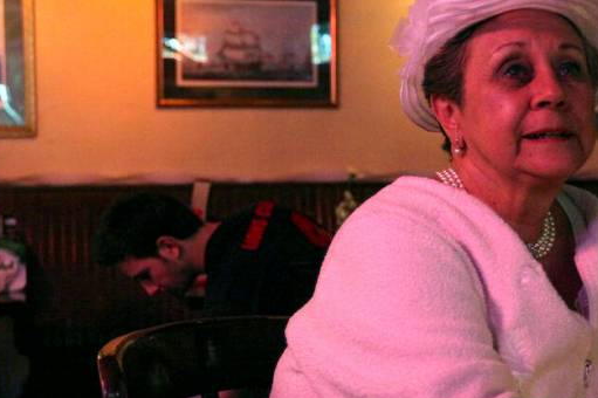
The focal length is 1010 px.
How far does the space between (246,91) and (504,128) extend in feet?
14.0

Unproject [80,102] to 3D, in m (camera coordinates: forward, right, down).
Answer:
(5.33, -1.17, -0.51)

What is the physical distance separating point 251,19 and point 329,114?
0.67m

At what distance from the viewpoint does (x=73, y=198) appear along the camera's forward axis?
5.13m

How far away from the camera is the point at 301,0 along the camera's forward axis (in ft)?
18.2

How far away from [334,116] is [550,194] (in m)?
4.32

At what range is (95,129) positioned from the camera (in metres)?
5.35

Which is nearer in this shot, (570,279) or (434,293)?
(434,293)

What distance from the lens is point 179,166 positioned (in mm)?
5438

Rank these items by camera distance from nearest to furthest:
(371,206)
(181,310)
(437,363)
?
(437,363), (371,206), (181,310)

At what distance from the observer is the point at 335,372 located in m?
1.04

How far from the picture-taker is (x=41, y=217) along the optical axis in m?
5.03

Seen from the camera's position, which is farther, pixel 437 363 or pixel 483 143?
pixel 483 143

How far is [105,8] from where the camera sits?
534 centimetres

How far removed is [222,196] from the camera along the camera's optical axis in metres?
5.34

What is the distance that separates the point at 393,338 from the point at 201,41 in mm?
4579

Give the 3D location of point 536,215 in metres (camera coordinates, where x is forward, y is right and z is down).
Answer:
(1.34, 0.31, 0.02)

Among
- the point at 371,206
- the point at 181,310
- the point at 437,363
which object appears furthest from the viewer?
the point at 181,310

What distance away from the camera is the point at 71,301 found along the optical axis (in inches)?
194

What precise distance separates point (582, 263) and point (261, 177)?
14.1ft

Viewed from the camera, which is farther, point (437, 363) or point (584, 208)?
point (584, 208)

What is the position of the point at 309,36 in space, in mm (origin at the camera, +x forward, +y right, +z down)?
(5560, 56, -887)

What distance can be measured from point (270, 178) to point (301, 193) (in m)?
0.24
